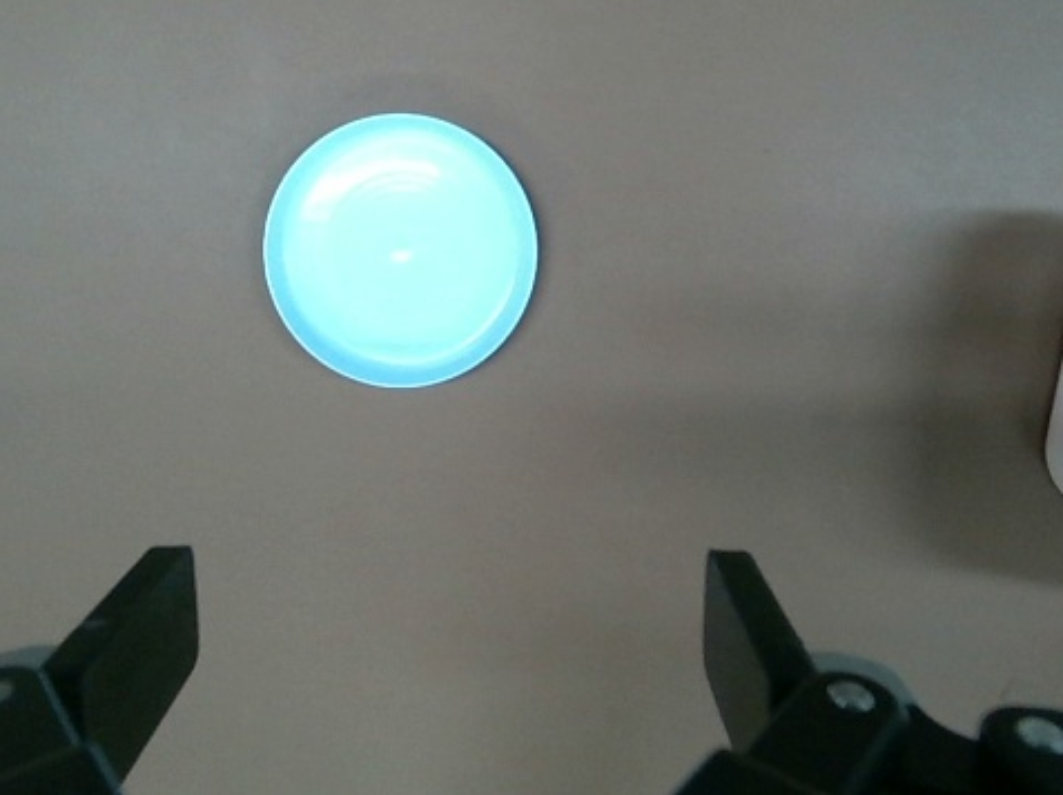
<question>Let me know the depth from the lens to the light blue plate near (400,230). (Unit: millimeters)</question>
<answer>I'd say 595 millimeters.</answer>
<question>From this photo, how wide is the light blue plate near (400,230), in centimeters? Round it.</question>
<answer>18 centimeters or so.</answer>
